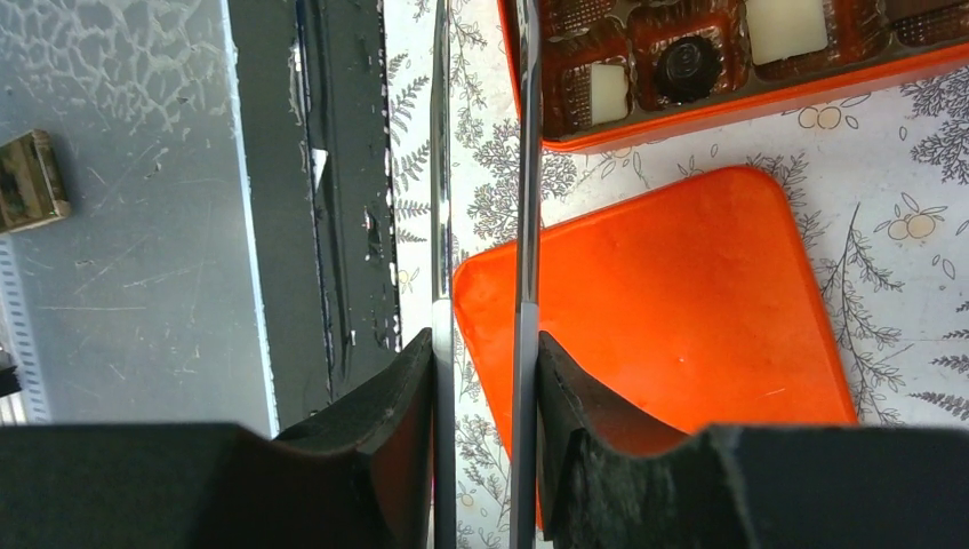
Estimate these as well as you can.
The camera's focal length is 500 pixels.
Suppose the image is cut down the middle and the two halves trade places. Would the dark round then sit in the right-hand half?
no
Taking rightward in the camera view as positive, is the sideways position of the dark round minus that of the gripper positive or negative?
positive
